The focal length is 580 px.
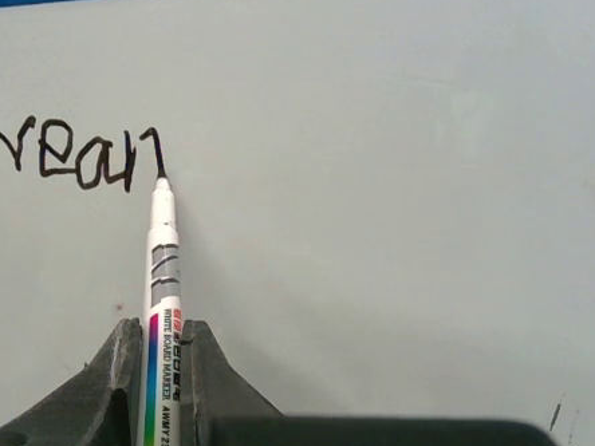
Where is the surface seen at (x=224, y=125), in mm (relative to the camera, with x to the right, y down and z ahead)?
(-25, -32, 195)

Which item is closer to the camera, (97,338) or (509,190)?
(509,190)

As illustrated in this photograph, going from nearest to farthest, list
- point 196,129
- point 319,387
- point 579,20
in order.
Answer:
point 579,20, point 196,129, point 319,387

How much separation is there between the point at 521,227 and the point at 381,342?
58 mm

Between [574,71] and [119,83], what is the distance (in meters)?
0.137

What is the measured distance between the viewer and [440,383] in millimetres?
211

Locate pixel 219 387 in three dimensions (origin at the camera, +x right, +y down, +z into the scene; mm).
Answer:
(-13, 27, 94)

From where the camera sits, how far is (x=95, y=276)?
217mm

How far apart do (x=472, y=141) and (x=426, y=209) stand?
0.95 inches

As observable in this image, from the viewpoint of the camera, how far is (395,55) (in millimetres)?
182

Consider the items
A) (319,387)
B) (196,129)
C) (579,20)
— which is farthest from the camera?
(319,387)

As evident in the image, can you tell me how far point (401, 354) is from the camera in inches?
8.26

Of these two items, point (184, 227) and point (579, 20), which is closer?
point (579, 20)

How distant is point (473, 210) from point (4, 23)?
17.0cm

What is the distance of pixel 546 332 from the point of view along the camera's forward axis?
0.200 meters

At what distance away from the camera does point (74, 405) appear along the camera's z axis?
3.25 inches

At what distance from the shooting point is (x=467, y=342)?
0.205 m

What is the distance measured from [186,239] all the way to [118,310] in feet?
0.142

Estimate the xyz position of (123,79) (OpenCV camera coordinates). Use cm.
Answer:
(-5.9, -4.9, 19.5)

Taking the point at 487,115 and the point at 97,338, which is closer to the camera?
the point at 487,115

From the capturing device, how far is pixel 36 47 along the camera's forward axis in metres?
0.195

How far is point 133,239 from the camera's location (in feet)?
0.692
